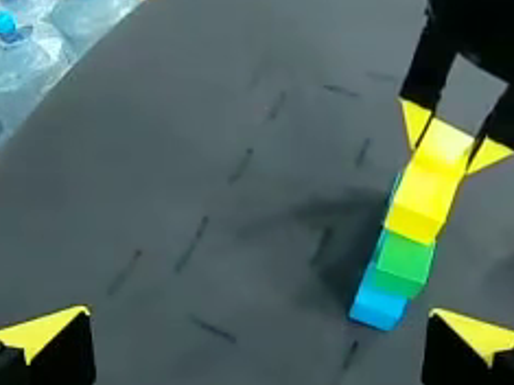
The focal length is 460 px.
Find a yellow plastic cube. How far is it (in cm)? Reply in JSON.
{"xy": [423, 197], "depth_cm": 23.3}
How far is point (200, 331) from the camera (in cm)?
28.1
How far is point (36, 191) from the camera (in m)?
0.35
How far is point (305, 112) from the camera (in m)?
0.39
